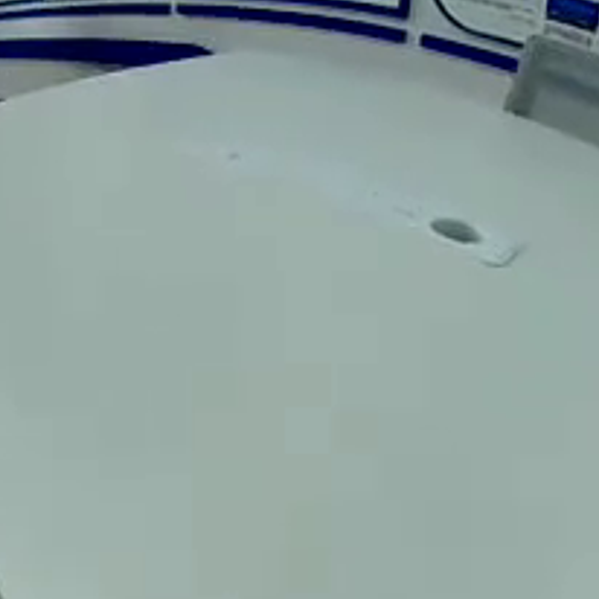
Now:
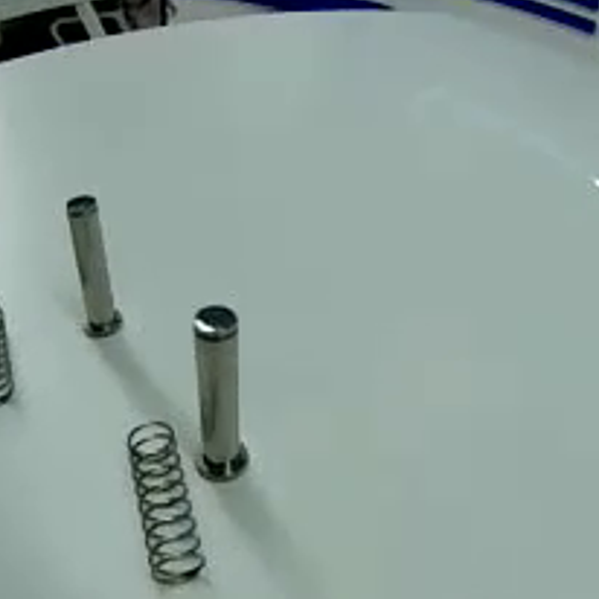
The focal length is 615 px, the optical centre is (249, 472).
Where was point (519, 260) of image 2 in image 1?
[307, 342]
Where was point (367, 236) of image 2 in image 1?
[145, 350]
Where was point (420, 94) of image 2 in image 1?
[211, 157]
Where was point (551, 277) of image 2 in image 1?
[342, 356]
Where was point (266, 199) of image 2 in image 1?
[43, 322]
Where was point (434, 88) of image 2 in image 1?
[227, 147]
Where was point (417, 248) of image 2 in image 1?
[197, 354]
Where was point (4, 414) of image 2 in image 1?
out of view
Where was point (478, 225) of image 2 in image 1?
[263, 309]
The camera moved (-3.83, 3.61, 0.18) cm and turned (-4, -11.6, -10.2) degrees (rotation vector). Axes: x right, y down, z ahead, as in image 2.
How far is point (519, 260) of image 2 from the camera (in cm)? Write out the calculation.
In image 1: (307, 342)
Lens distortion: too large to triangulate
Depth by eye: about 28.5 cm
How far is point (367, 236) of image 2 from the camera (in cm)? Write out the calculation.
In image 1: (145, 350)
Lens distortion: too large to triangulate
Depth by eye: about 29.1 cm
